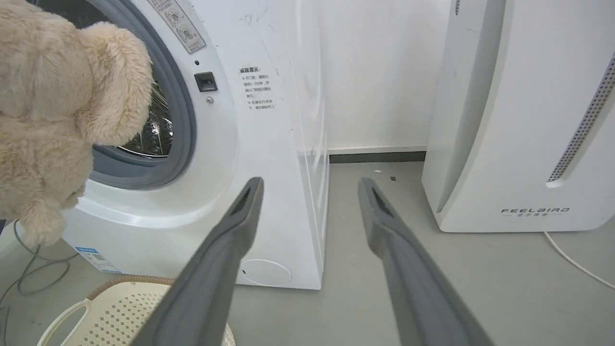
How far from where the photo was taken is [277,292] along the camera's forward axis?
22.14 inches

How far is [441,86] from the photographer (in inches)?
21.58

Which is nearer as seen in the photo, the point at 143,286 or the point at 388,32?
the point at 143,286

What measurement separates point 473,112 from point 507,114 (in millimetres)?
62

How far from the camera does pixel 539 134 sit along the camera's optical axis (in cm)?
40.3

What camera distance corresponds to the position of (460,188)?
0.51 m

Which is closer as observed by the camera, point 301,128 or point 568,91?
point 301,128

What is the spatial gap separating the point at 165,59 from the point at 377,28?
57.5cm

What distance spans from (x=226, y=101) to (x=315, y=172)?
234mm

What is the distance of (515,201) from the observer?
51.2 centimetres

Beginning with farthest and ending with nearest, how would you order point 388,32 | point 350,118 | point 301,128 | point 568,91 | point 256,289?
point 350,118, point 388,32, point 256,289, point 568,91, point 301,128

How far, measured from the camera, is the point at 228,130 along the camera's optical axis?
0.32m

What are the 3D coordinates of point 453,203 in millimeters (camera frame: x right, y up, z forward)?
(345, -78, 548)

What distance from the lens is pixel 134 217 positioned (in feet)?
1.53

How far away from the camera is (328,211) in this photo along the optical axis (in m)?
0.75

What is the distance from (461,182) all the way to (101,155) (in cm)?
74.5

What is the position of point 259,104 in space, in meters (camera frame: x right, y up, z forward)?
(-0.053, 0.076, 0.271)
